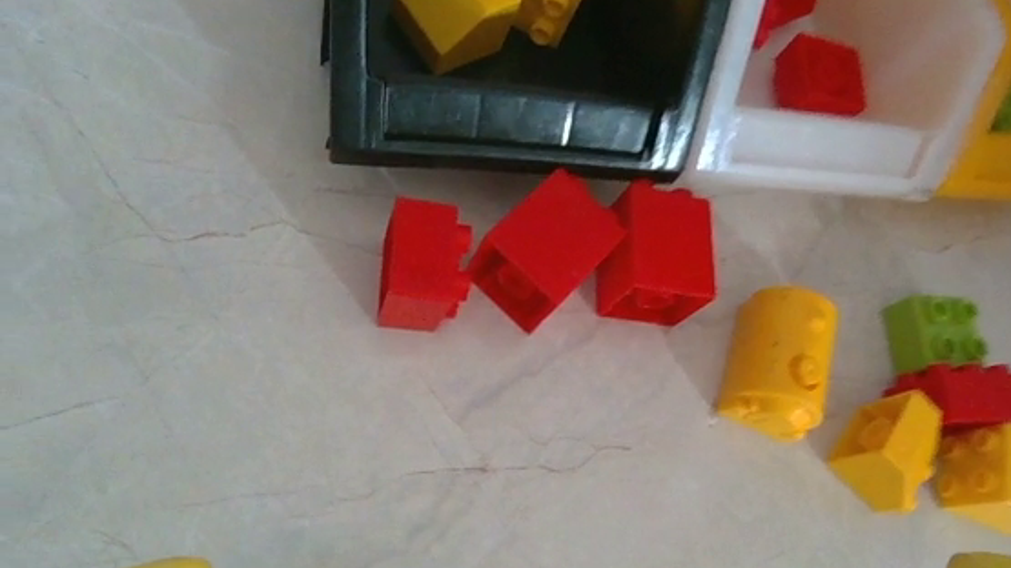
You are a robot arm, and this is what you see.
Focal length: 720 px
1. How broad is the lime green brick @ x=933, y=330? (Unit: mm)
About 35 mm
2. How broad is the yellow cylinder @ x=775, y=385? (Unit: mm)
About 35 mm
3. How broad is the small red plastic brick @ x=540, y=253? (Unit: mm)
About 31 mm
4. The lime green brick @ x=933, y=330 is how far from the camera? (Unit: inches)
About 11.4 in
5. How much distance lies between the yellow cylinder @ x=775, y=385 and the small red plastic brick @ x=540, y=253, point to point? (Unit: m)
About 0.094 m
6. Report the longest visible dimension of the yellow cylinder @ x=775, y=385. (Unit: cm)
About 5.4 cm
